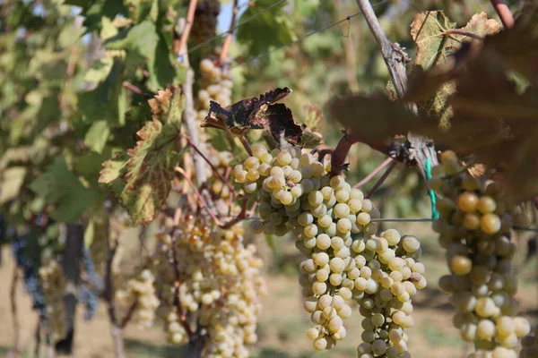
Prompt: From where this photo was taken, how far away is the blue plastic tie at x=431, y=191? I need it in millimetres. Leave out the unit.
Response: 695

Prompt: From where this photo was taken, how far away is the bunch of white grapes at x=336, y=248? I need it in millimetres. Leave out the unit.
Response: 665

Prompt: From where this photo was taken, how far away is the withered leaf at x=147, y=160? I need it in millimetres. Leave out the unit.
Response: 805

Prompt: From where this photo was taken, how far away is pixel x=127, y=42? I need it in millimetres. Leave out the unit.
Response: 951

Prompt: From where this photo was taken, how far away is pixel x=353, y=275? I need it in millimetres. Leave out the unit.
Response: 665

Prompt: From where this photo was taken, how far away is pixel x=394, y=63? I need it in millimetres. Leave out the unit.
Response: 637

